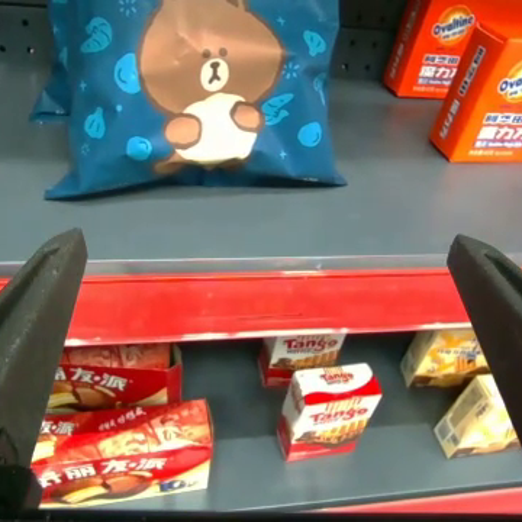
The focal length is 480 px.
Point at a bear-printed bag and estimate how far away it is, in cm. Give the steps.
Location: (199, 73)
Edge pixels: (71, 99), (326, 90)
Size in the image = √((326 − 71)² + (99 − 90)²) = 255 px
True size ≈ 16.5 cm
Depth = focal length × true size / size in the image = 480 × 16.5 / 255 = 31.1 cm
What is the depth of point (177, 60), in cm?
28.3
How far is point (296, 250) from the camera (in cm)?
29.1
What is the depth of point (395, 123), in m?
0.446
